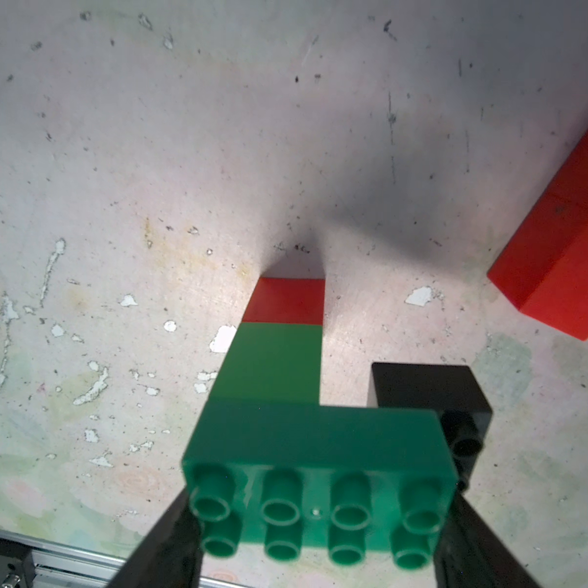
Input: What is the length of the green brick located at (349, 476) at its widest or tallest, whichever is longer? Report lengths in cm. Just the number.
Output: 6.0
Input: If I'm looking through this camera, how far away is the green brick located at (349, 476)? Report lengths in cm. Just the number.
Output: 7.3
